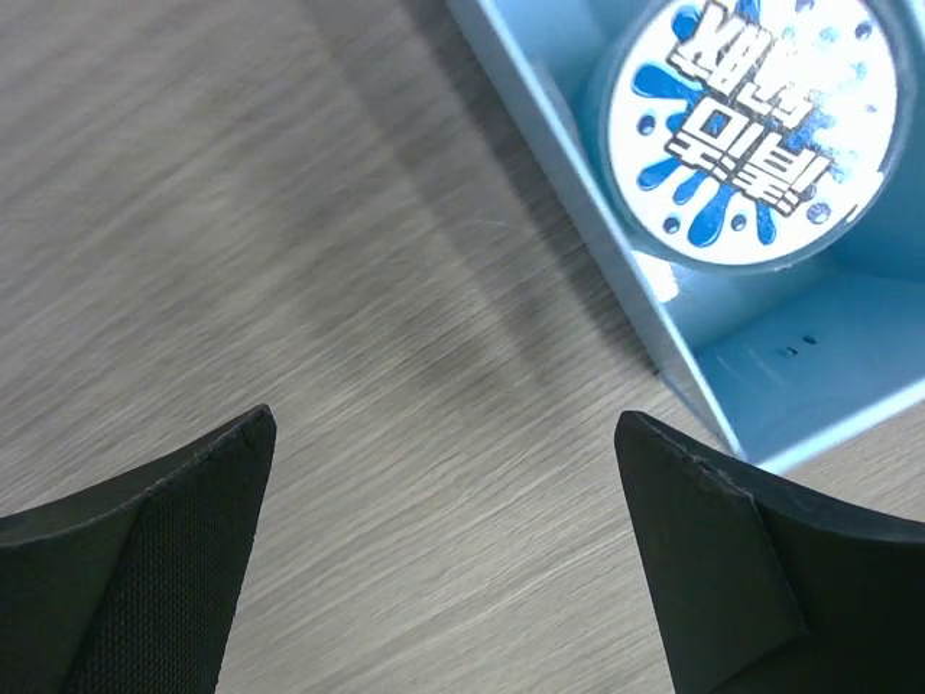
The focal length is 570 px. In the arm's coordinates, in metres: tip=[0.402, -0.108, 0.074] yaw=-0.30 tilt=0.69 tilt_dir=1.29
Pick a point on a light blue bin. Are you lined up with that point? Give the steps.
Light blue bin: at (798, 357)
Where the gripper would land if it went straight down: (454, 372)
Gap right in the picture ≈ 0.099 m
Gap up in the picture ≈ 0.014 m
Picture right, in the arm's axes = (cos(yaw), sin(yaw)) = (cos(-0.30), sin(-0.30)) = (0.955, -0.296)
Picture up, in the arm's axes = (-sin(yaw), cos(yaw)) = (0.296, 0.955)
Move = gap right × picture right + gap up × picture up = 0.099 × (0.955, -0.296) + 0.014 × (0.296, 0.955) = (0.099, -0.016) m
New position = tip + move = (0.402, -0.108) + (0.099, -0.016) = (0.501, -0.124) m
Distance to move = √(0.099² + (-0.016)²) = 0.100 m
Lined up (within 0.02 m)? 0.100 ≥ 0.02, so no
